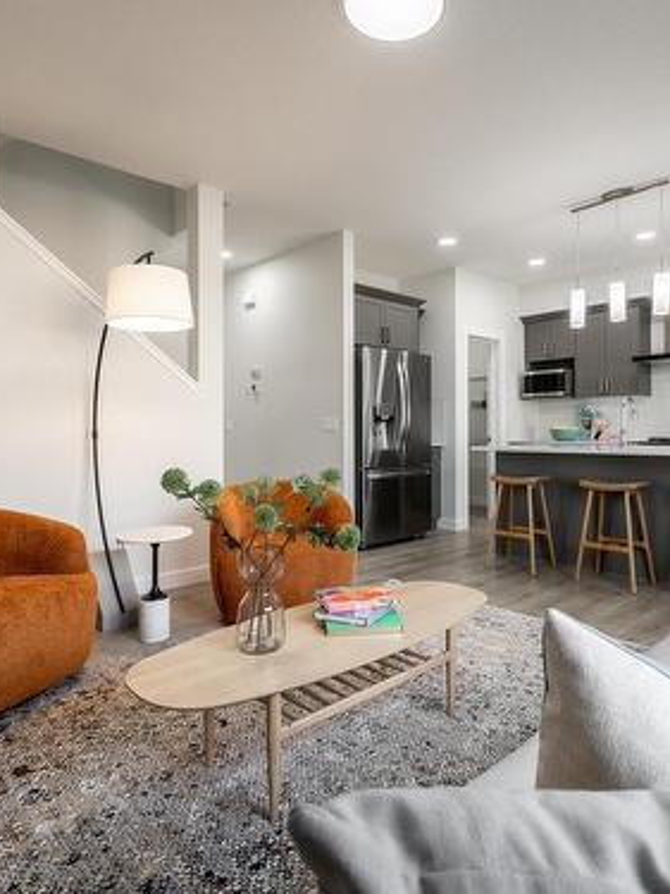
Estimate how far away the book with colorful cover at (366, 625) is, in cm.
190.5
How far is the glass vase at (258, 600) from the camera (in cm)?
179.0
